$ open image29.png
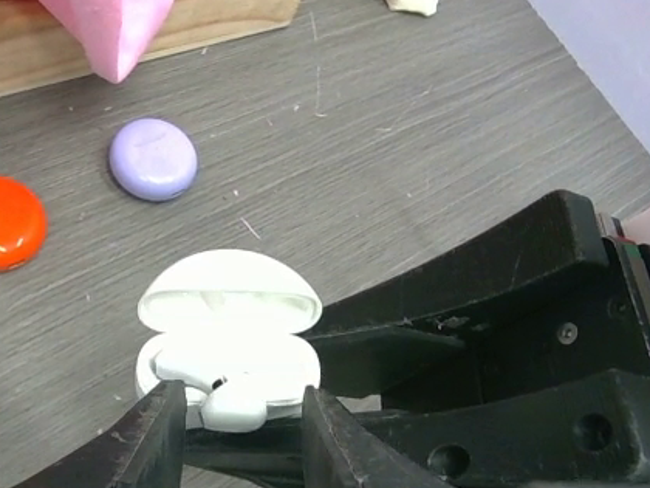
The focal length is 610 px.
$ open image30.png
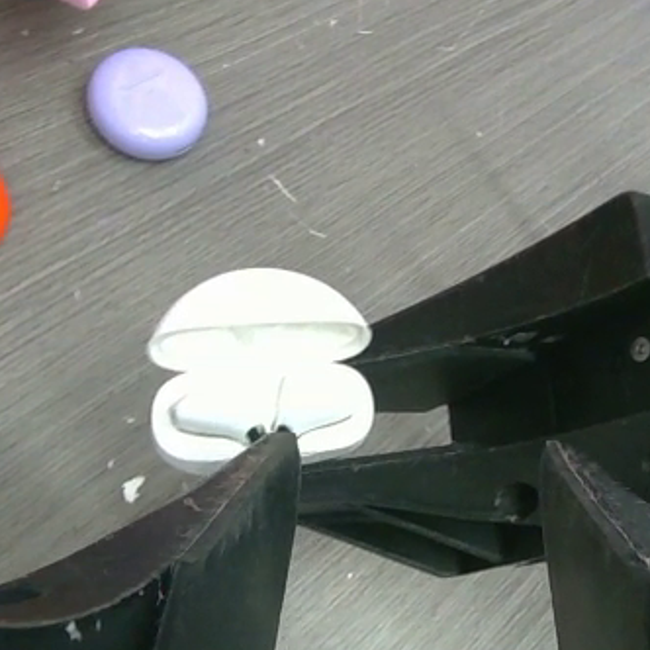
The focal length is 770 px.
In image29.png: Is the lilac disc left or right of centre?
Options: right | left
left
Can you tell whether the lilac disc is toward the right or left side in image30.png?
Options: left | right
left
